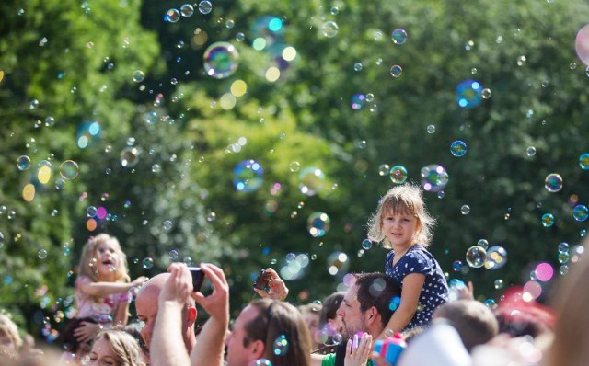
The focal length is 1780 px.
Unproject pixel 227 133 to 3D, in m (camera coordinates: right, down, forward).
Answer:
(-1.36, -1.00, 36.28)

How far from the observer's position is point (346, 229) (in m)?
31.1

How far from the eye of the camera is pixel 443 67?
102 ft

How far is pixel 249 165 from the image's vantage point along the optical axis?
15.8m

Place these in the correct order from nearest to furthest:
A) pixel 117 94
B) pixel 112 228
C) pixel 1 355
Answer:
1. pixel 1 355
2. pixel 112 228
3. pixel 117 94

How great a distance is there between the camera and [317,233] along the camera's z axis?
41.5 ft

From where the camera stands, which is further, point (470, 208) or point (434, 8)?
point (434, 8)

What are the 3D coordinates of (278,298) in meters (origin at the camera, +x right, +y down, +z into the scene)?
(-0.08, 0.56, 8.60)

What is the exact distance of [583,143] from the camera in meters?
27.4

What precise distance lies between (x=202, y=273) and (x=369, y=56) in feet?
89.4

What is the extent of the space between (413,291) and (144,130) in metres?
21.4

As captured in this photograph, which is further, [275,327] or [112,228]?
[112,228]

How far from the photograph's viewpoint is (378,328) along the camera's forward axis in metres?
7.76

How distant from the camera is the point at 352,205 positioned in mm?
30708

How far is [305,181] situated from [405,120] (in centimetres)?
1697

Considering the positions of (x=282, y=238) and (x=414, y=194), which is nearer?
(x=414, y=194)

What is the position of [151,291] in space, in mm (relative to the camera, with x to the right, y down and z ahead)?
(-561, 424, 6986)

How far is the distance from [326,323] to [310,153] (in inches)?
1063

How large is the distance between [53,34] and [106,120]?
101 inches

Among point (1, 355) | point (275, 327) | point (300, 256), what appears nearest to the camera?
point (275, 327)

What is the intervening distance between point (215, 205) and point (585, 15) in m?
7.94

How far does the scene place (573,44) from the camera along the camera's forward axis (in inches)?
1135

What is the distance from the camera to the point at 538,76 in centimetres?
2852
